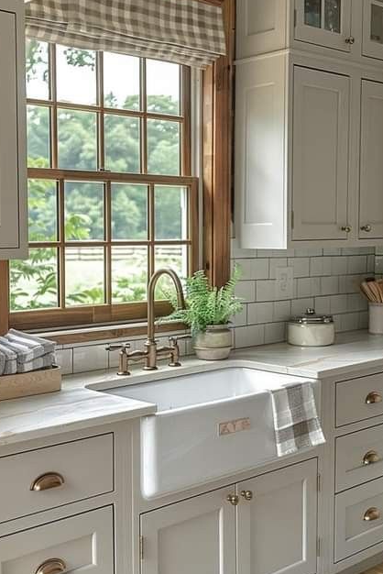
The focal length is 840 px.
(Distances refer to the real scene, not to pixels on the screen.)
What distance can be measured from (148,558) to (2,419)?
0.67 m

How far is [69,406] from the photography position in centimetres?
255

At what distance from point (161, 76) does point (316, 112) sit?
684 millimetres

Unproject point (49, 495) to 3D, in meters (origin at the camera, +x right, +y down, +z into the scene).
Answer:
(-0.40, 0.58, 2.34)

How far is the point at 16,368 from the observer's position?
8.81 ft

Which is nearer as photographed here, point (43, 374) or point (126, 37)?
point (43, 374)

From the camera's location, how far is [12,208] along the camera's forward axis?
2541 mm

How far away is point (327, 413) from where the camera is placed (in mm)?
3272

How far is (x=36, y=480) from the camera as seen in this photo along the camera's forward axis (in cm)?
231

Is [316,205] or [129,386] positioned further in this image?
[316,205]

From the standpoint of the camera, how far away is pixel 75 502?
2413 mm

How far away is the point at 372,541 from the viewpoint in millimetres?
3559

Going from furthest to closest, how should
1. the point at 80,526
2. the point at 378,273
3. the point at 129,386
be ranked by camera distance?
the point at 378,273 → the point at 129,386 → the point at 80,526

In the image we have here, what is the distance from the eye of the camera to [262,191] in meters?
3.64

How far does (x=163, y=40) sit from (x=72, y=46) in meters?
0.43

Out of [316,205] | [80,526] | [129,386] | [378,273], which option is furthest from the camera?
[378,273]

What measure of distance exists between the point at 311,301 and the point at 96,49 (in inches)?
65.4

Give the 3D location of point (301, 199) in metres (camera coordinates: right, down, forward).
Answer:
(0.47, -0.38, 3.61)

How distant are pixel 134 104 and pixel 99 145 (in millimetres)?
257

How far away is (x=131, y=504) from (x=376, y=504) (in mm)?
1447

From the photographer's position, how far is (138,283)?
3517 millimetres

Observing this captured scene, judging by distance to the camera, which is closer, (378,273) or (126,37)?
(126,37)

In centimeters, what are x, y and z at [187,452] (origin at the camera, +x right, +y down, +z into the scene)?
(-1, 53, 268)
